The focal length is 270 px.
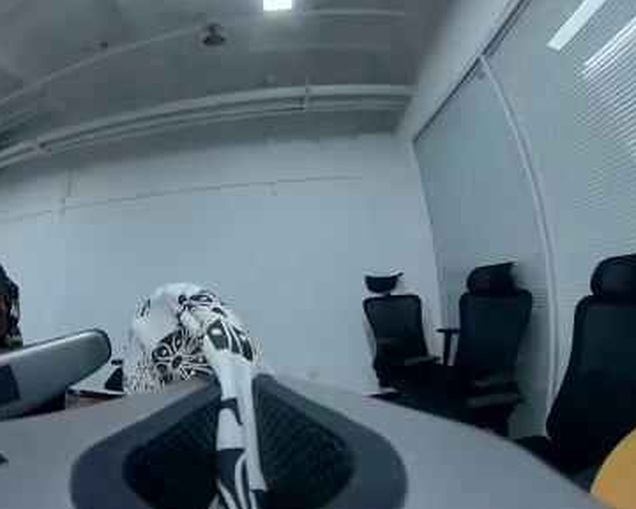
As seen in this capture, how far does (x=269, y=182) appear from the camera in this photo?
94.73 inches

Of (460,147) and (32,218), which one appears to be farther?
(32,218)

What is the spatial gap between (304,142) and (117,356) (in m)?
2.79

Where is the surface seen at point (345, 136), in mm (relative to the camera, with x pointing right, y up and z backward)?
(304, 1162, -2562)

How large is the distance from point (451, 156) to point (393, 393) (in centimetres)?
200.4

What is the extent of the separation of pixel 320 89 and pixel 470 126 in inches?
45.95

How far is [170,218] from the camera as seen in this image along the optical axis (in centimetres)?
222.3

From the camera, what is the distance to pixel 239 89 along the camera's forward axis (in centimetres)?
231.2

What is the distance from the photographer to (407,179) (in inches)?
99.72

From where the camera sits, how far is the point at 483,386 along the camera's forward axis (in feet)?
3.37

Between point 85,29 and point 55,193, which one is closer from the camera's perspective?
point 85,29

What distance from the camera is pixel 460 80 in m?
1.53

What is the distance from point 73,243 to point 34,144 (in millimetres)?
1165

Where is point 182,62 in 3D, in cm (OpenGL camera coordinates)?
(-118.8, 184.4, -194.5)

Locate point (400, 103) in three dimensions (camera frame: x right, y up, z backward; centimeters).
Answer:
(79.1, 134.1, -224.3)

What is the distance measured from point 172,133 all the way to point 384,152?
218.8 centimetres

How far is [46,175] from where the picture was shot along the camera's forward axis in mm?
2042

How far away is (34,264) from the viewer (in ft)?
6.25

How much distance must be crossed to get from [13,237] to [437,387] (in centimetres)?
447.0

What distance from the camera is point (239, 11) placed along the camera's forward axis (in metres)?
1.87
